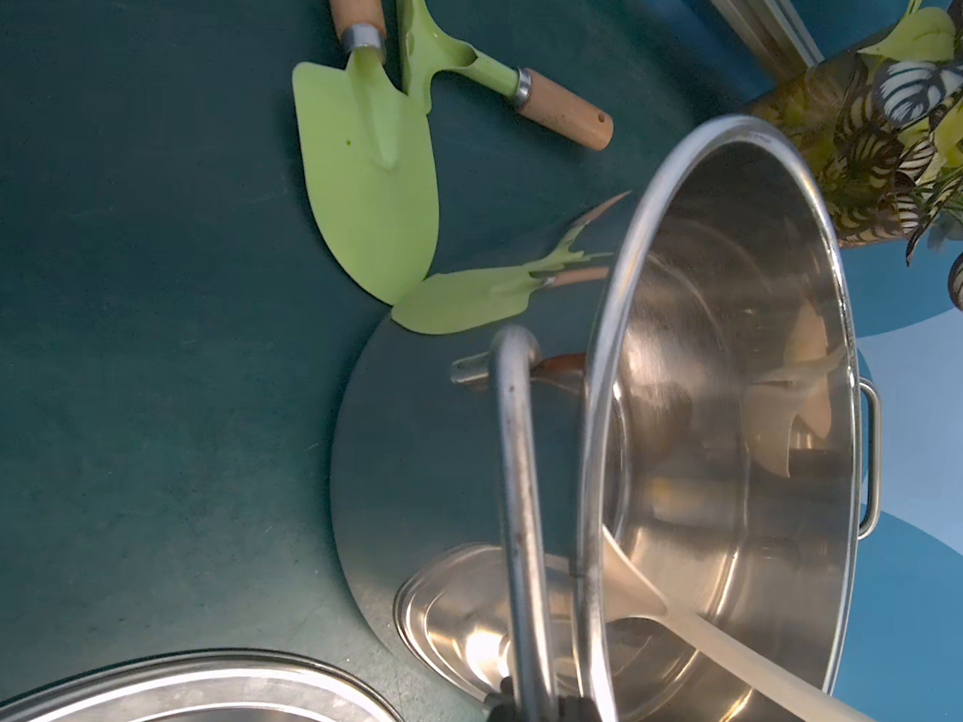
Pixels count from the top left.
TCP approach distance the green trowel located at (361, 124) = 20.1 cm
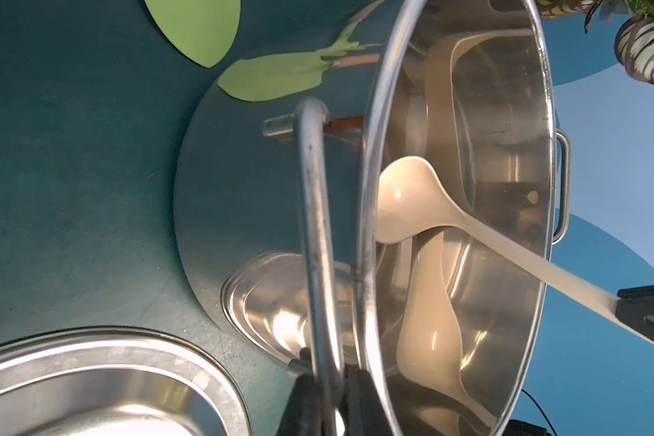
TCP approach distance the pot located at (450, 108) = 21.7 cm
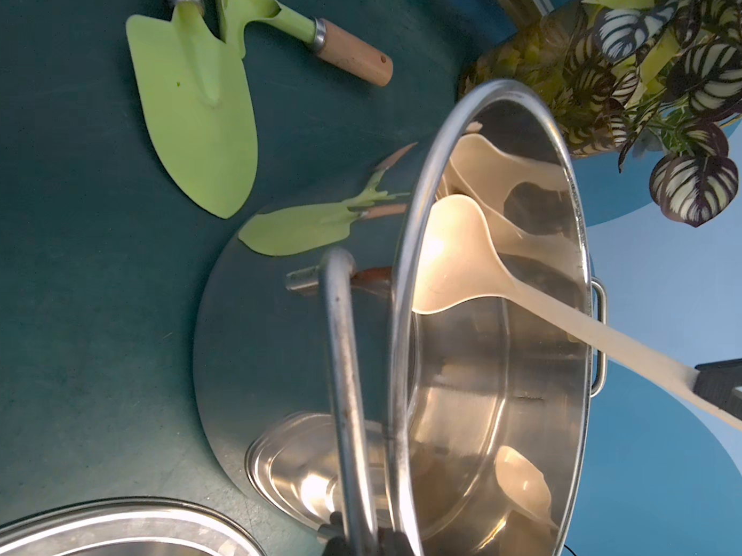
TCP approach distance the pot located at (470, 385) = 20.2 cm
